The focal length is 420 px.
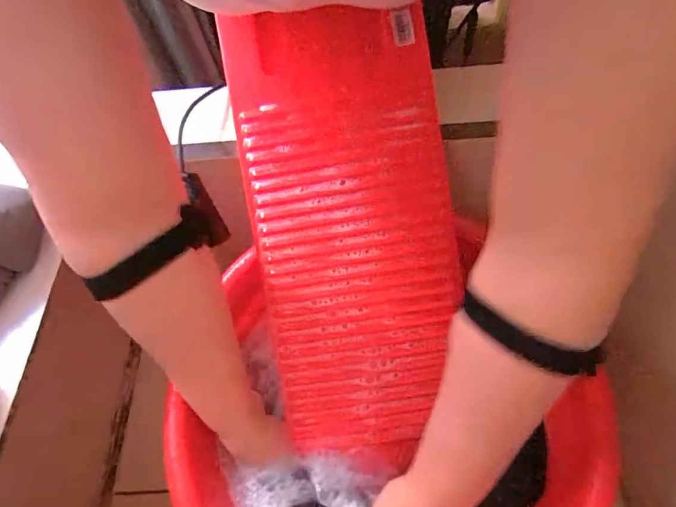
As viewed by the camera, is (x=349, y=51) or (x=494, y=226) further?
(x=349, y=51)

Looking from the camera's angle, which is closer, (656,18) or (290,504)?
(656,18)

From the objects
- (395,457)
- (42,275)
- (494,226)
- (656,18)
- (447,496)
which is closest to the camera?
(656,18)

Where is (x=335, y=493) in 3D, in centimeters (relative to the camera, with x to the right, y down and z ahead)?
(-0.3, 22.7, 39.9)

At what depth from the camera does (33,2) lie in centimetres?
21.8

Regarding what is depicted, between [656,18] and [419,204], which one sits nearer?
[656,18]

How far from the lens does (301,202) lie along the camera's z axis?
398mm

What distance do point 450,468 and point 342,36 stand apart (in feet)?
1.248

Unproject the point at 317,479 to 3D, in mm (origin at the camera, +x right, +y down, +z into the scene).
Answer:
(-20, 217, 404)

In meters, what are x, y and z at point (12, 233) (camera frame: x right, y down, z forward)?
(-0.258, -0.016, 0.333)

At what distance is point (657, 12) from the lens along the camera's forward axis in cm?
18.4

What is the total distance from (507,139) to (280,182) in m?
0.212

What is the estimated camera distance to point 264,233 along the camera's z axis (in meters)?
0.404

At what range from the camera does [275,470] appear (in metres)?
0.405

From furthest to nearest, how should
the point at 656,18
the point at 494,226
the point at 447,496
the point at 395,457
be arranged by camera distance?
the point at 395,457
the point at 447,496
the point at 494,226
the point at 656,18

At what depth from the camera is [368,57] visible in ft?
1.269

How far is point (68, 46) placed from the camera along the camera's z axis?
0.767ft

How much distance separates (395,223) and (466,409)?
170 millimetres

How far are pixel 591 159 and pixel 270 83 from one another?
0.288m

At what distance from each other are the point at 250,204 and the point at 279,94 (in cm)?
10.7

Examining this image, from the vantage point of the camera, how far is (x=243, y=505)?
384 millimetres

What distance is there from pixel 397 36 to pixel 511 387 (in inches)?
12.30

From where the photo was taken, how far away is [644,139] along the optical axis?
188mm
